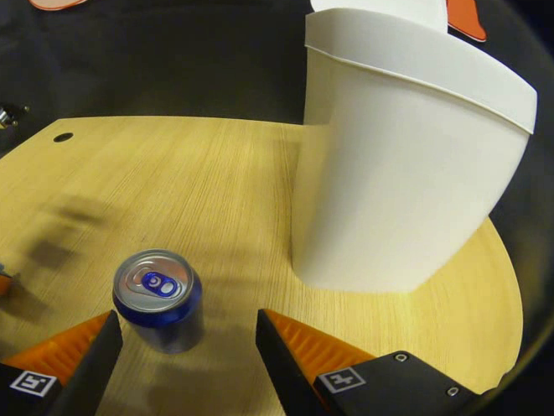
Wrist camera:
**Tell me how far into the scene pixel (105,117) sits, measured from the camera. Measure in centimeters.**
57.1 cm

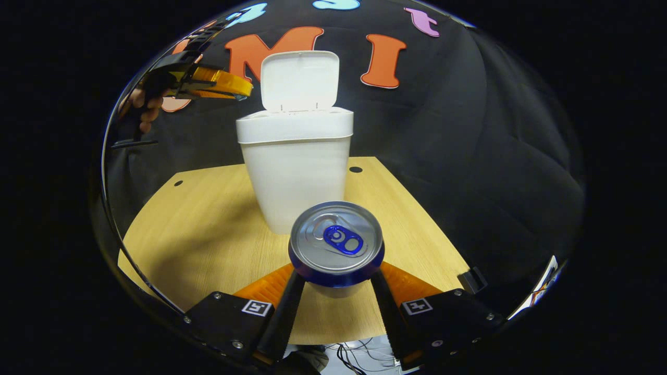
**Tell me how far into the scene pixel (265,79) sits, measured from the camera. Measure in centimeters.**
28.9 cm

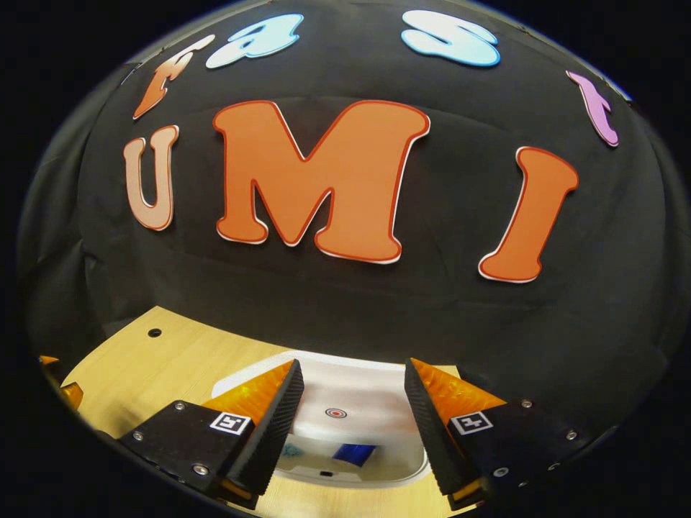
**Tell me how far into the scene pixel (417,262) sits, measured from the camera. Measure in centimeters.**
39.3 cm

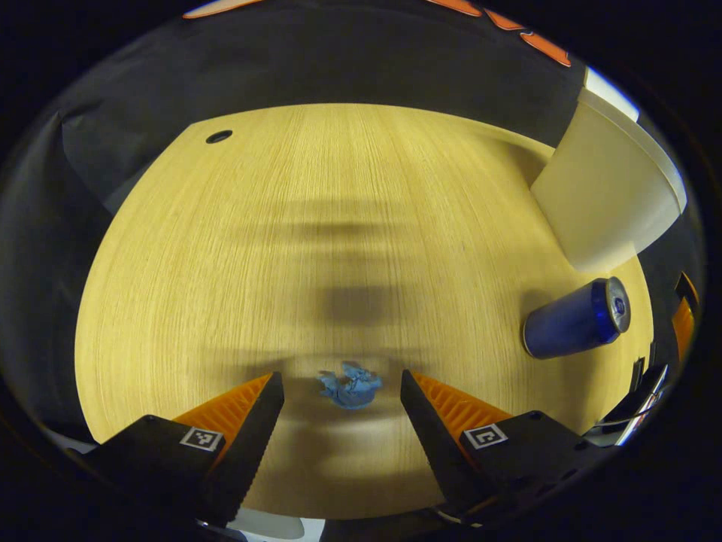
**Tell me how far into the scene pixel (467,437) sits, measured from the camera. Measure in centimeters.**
6.5 cm

